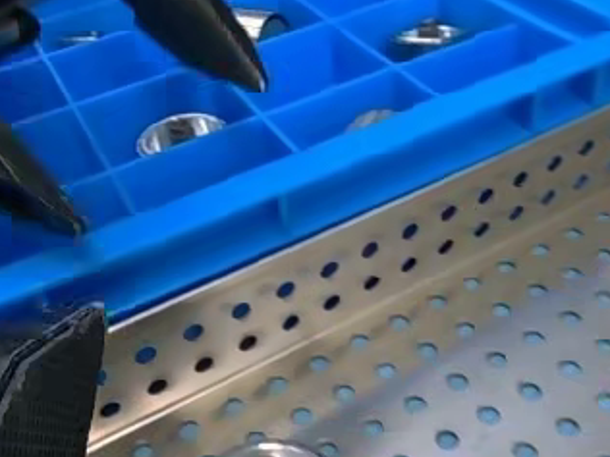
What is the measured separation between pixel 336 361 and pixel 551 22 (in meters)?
0.16

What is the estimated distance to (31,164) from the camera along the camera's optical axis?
0.18 metres

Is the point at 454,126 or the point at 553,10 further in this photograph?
the point at 553,10

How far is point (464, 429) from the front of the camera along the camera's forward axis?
20.5cm

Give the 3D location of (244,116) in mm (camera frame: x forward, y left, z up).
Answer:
(284, 23, 42)

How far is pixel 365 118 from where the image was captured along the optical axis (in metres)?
0.27

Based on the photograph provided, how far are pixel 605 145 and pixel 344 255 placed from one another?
105 mm

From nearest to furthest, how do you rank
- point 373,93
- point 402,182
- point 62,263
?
point 62,263 < point 402,182 < point 373,93

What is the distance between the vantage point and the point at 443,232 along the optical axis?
24.1cm

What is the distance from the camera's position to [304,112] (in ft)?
0.89

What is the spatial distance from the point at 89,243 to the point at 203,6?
0.08 metres

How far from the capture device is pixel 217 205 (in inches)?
7.91

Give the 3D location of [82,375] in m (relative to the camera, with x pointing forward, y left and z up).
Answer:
(0.089, 0.027, -0.018)

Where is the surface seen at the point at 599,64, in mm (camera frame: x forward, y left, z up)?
(242, -93, 52)

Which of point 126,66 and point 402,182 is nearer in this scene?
point 402,182

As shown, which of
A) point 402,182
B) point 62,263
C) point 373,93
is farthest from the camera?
point 373,93

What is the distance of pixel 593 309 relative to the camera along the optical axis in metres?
0.23

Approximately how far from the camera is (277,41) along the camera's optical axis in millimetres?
312

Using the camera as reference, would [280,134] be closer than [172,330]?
No

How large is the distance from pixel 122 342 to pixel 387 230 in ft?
0.27

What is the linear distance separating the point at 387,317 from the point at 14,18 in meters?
0.14

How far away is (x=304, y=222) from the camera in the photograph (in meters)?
0.22

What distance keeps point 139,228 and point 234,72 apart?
0.185ft
